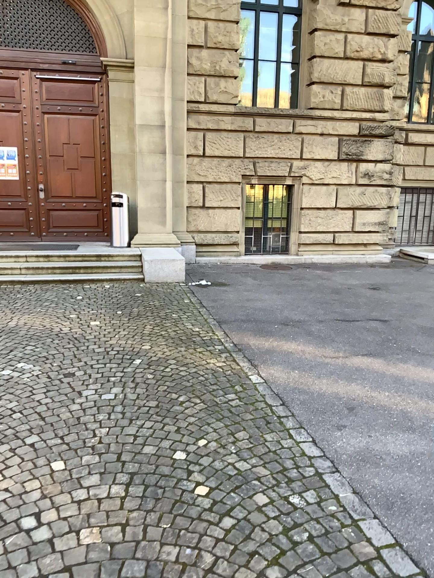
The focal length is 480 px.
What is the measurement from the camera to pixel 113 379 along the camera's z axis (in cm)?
403

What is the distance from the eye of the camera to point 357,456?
2.97 meters

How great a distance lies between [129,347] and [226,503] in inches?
96.7

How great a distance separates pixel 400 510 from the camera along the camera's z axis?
249 centimetres

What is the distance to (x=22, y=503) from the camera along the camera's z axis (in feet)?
8.22

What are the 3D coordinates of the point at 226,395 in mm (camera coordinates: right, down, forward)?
(79, 891, 3803)

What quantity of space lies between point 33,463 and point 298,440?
165 cm

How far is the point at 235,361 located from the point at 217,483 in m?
1.83

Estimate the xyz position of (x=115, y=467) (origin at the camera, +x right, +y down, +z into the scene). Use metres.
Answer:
(-0.59, 1.09, 2.82)

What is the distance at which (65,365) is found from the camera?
4273mm

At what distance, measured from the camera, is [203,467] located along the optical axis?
284cm

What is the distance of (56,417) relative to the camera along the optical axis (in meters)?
3.38

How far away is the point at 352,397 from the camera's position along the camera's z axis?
3.78 metres

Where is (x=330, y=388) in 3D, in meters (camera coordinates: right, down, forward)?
(0.93, 0.87, 3.94)

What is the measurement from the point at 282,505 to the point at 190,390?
1499 mm

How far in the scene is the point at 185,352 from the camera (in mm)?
4664

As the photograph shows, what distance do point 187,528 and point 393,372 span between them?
262 cm
